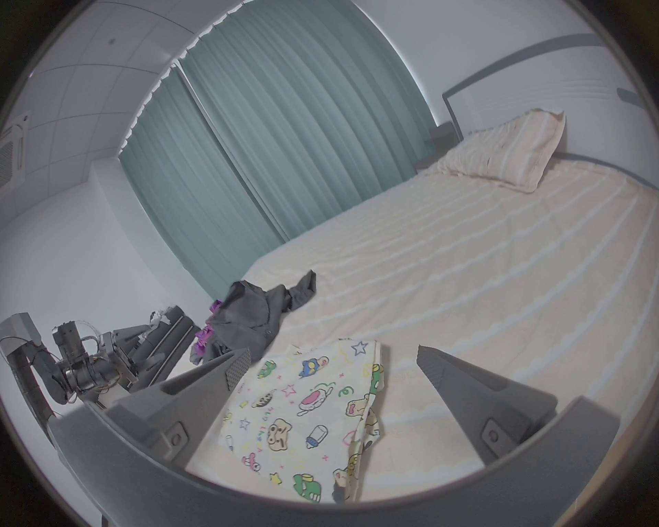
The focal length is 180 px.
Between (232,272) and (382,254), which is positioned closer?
(382,254)

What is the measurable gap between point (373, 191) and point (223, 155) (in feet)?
4.827

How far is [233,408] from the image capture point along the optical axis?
0.264m

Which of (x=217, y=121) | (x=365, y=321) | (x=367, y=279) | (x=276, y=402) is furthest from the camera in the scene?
(x=217, y=121)

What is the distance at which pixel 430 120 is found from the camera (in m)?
1.162

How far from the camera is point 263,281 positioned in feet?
3.073

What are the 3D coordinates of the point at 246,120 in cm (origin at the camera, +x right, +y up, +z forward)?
(-73.6, 127.2, 122.9)

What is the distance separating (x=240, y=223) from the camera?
5.670ft

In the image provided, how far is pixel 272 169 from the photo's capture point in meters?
1.454

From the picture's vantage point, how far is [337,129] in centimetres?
125.9

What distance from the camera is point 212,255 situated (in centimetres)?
194.2

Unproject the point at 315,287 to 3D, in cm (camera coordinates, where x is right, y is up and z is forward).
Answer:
(-4.3, -7.5, 57.3)

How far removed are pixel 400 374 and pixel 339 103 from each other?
5.686ft

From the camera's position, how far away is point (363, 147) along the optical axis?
1314mm

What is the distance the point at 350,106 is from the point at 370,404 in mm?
1754

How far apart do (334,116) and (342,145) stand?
258 millimetres

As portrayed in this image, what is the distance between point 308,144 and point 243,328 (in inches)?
58.34

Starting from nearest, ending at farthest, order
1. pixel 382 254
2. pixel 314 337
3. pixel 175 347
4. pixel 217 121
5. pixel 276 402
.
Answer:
pixel 276 402 → pixel 314 337 → pixel 382 254 → pixel 217 121 → pixel 175 347

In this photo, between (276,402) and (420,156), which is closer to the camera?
(276,402)

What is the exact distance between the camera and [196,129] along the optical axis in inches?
49.04

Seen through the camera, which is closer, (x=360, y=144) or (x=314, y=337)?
(x=314, y=337)

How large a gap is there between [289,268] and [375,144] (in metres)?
1.245

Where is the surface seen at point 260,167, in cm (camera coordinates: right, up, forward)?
(-62.8, 88.3, 144.6)
